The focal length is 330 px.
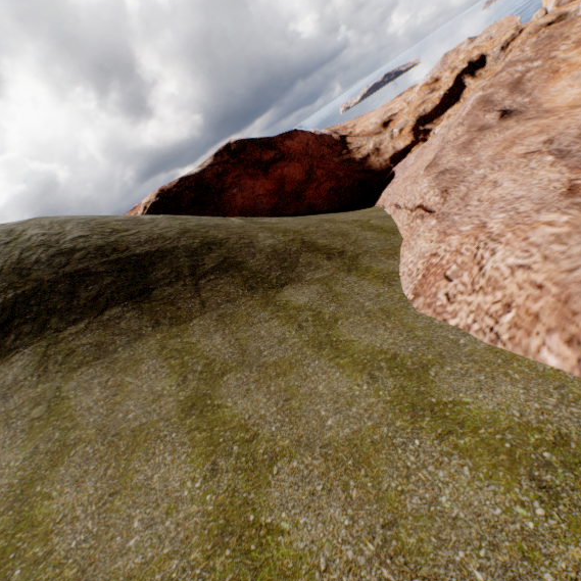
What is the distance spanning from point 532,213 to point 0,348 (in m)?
15.3

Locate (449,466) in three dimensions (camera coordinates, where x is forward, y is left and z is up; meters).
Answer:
(4.09, -1.98, -2.17)

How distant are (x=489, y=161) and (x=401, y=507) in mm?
12722

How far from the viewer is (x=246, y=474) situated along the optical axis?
16.3 feet

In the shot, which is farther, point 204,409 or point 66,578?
point 204,409

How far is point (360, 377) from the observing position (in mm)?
6364

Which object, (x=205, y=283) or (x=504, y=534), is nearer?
(x=504, y=534)

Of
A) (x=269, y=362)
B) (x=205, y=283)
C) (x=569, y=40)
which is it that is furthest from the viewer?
(x=569, y=40)

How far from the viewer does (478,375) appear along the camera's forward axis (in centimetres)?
546

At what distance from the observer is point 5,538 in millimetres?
5097

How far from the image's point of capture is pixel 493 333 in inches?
243

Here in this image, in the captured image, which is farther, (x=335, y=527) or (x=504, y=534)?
(x=335, y=527)

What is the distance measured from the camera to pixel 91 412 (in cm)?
755

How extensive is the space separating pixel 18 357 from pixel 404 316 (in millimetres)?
11204

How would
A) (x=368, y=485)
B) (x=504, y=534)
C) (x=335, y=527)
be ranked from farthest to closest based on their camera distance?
(x=368, y=485)
(x=335, y=527)
(x=504, y=534)

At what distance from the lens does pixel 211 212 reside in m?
23.6

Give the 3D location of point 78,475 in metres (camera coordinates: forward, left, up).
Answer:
(5.95, 3.79, -3.29)

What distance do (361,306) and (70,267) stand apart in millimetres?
10760

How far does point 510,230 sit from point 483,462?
212 inches

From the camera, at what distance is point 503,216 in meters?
8.04

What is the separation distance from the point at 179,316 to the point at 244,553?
7541 millimetres

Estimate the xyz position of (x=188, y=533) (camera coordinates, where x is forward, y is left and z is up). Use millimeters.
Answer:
(4288, 1313, -3120)

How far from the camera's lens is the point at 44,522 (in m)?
5.19
